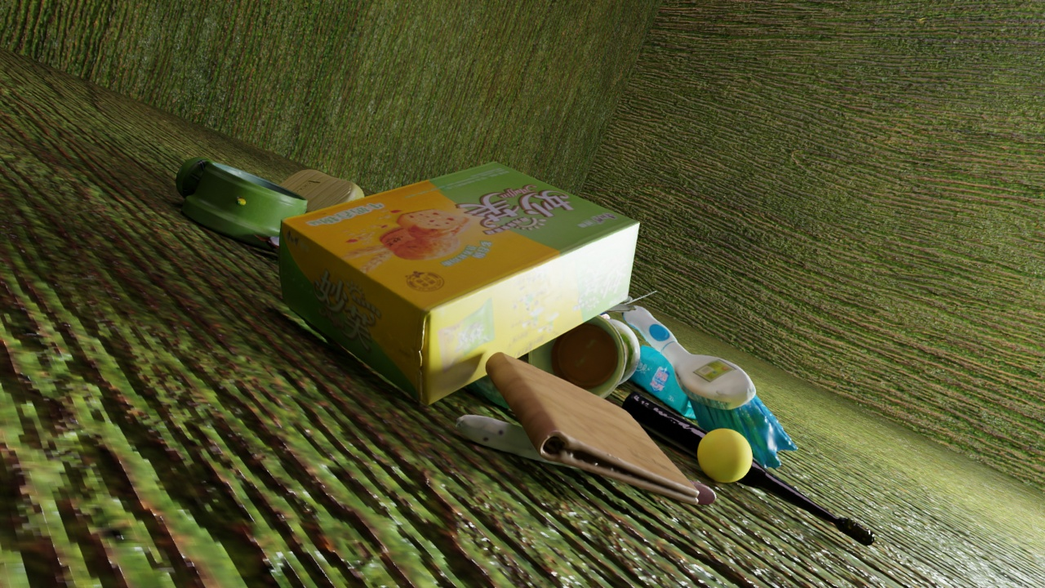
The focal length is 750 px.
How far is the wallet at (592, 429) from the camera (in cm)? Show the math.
Opposite edges: (488, 359), (696, 502)
Physical size parallel to the image plane ~ 15.0 cm
Size in pixels = sqrt((696 - 488)**2 + (502 - 359)**2) = 252 px
Depth = focal length * physical size / size in pixels = 750 * 15.0 / 252 = 44.6 cm
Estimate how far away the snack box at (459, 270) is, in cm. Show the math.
Opposite edges: (304, 320), (638, 224)
Physical size parallel to the image plane ~ 24.9 cm
Size in pixels = sqrt((638 - 304)**2 + (320 - 224)**2) = 348 px
Depth = focal length * physical size / size in pixels = 750 * 24.9 / 348 = 53.7 cm
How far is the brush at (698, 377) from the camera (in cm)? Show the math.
Opposite edges: (623, 312), (796, 448)
Physical size parallel to the image plane ~ 21.9 cm
Size in pixels = sqrt((796 - 623)**2 + (448 - 312)**2) = 220 px
Depth = focal length * physical size / size in pixels = 750 * 21.9 / 220 = 74.7 cm
